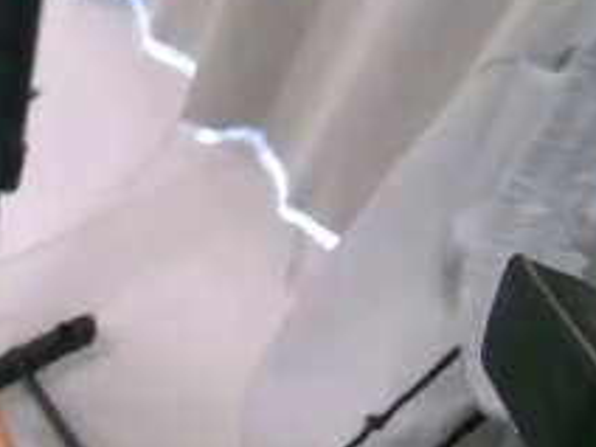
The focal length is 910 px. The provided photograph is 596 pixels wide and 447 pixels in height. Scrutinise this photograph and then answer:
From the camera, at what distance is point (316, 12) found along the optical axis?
57.38 inches

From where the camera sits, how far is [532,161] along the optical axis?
422 millimetres

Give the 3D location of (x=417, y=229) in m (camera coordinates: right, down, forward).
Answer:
(0.076, 0.005, 0.646)

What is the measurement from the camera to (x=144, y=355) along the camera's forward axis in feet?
4.42

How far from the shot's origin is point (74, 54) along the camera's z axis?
1676mm

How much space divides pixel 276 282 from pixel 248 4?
1.443 ft

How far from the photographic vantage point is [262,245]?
61.19 inches

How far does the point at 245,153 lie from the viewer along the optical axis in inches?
65.67

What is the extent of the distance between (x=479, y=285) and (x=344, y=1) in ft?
3.49

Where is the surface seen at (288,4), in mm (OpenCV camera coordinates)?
(-23, -331, 1445)

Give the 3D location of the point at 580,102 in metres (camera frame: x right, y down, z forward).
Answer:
(0.114, -0.049, 0.422)

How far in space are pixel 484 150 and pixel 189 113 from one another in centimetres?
111.8

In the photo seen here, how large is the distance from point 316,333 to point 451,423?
0.877 ft

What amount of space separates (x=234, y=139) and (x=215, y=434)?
0.59m

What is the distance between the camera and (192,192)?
157.0 cm

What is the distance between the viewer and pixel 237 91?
1.58m

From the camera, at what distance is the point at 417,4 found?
1.26 metres
